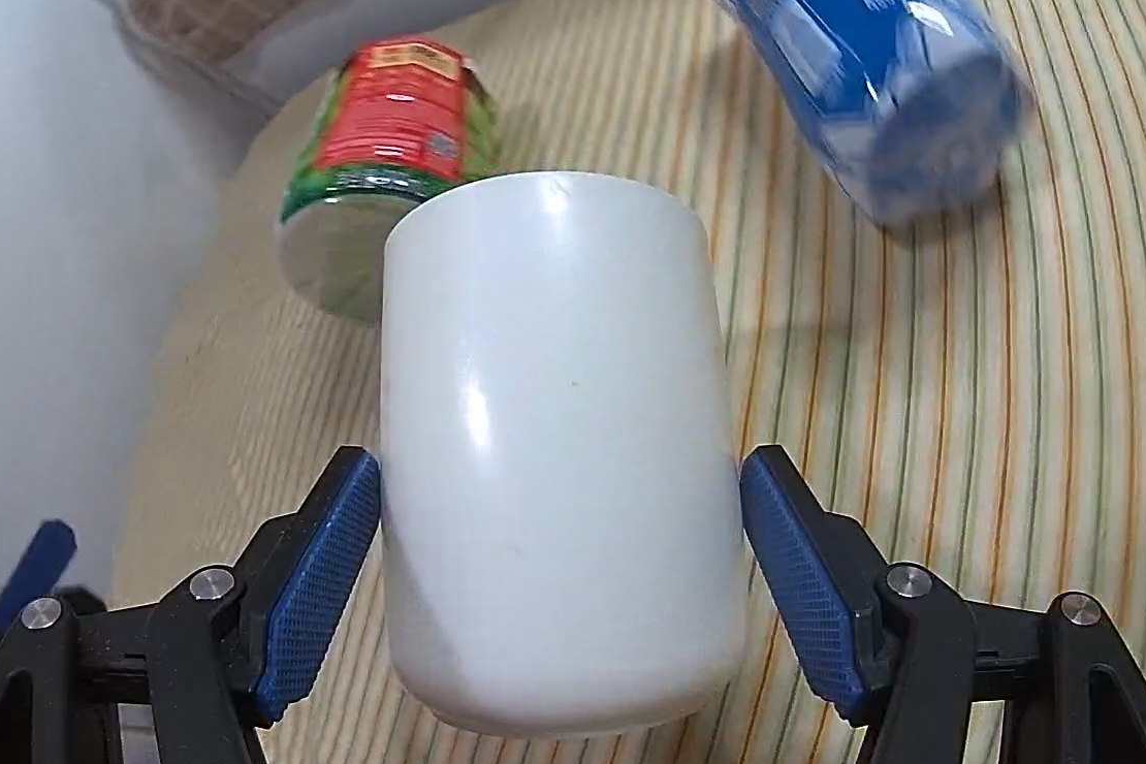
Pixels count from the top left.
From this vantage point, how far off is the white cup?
Approximately 3.5 inches.
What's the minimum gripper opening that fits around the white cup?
Approximately 2.4 inches.
